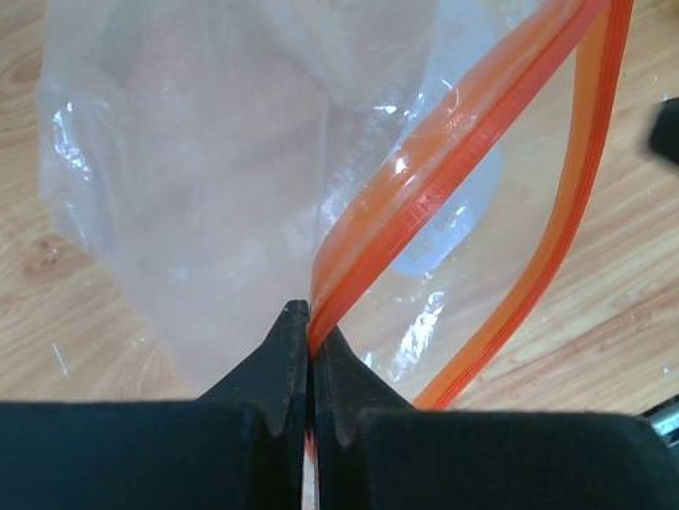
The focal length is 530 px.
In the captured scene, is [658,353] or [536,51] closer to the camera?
[536,51]

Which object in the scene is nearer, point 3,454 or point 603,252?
point 3,454

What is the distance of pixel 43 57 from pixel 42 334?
17.0 cm

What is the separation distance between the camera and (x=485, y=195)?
1.106 ft

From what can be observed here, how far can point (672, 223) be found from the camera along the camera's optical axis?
1.149ft

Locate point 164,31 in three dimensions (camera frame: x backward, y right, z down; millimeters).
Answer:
(-310, -106, -135)

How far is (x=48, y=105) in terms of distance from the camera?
0.31m

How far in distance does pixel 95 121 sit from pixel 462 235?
0.24m

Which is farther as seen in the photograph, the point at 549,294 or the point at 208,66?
the point at 549,294

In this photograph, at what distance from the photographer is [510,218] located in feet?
1.11

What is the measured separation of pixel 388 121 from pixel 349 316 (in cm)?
12.5

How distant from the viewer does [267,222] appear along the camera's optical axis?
32.5cm

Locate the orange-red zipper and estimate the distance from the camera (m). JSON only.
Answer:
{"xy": [466, 102], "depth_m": 0.103}

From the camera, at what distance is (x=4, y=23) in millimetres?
301

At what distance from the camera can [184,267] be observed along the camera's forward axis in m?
0.32

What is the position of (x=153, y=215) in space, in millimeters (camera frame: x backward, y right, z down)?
(-319, -115, -24)

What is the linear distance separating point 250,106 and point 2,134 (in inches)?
5.99

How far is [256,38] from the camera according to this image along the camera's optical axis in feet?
1.03
